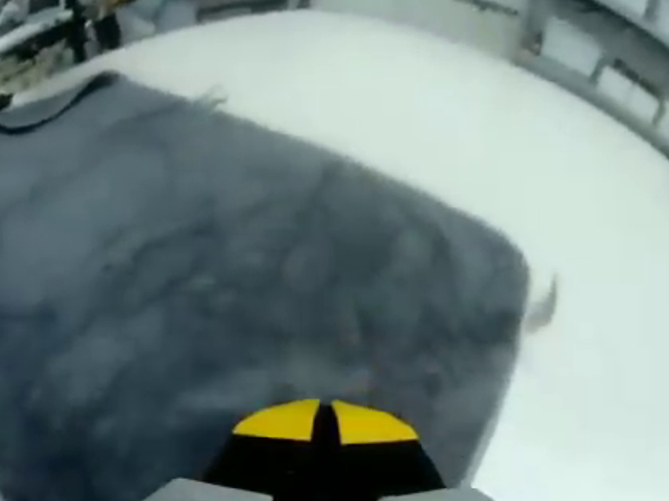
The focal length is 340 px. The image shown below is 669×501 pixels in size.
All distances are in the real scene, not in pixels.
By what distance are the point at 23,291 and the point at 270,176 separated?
0.194 metres

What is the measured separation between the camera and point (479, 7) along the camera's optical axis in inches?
73.21

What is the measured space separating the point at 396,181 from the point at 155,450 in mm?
234

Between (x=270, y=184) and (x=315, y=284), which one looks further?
(x=270, y=184)

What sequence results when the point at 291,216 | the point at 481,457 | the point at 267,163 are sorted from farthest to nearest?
the point at 267,163, the point at 291,216, the point at 481,457

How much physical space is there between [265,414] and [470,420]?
98 mm

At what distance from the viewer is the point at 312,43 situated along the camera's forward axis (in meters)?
0.559

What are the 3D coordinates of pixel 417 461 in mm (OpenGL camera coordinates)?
(22, -54, -72)

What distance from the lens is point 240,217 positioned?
8.16 inches

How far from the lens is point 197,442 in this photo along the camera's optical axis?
4.55 inches

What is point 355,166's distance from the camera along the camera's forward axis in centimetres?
26.2

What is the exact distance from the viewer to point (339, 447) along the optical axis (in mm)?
81

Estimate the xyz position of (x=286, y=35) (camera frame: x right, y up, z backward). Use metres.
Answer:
(-0.094, 0.448, -0.601)

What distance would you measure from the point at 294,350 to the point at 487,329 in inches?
4.12

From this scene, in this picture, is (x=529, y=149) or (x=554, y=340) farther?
(x=529, y=149)

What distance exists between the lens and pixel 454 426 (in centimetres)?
13.3

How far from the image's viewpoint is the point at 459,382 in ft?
0.487

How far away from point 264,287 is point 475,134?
30.5 centimetres

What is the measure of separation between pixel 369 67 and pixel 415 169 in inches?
11.66

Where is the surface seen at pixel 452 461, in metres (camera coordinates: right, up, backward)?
(0.053, -0.092, -0.122)

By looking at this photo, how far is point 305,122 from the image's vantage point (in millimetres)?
314

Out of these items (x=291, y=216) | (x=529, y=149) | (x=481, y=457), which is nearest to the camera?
(x=481, y=457)

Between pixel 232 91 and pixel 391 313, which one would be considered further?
pixel 232 91
